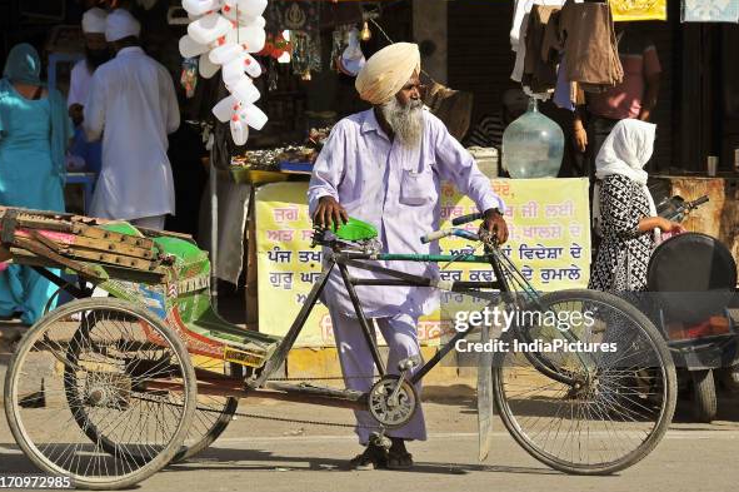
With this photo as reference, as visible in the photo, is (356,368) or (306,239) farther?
(306,239)

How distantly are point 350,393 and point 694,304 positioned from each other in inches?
128

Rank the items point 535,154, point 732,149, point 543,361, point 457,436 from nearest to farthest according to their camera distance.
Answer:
point 543,361 < point 457,436 < point 535,154 < point 732,149

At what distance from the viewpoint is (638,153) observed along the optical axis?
40.4 ft

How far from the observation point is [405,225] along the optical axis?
9.60m

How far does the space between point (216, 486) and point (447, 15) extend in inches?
304

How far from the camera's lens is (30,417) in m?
9.34

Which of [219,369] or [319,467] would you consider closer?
[319,467]

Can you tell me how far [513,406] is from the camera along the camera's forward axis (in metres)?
9.27

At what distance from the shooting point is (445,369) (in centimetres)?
1339

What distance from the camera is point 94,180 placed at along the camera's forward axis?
14.3m

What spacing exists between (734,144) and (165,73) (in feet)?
17.7

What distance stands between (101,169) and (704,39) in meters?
5.74

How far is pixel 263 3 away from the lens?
12.1 m

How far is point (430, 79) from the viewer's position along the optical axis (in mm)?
14334

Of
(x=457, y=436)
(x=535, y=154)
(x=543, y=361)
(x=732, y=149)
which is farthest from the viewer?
(x=732, y=149)

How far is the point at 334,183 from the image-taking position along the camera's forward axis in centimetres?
961

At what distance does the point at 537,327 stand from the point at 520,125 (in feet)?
15.9

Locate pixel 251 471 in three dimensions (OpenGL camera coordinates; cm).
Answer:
(-52, -99, -978)

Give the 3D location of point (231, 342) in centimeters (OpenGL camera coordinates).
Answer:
(-58, -41, -937)

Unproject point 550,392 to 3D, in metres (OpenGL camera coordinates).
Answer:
(0.77, -0.62, -9.44)

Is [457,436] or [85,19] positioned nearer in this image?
[457,436]

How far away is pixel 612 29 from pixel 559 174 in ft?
10.4
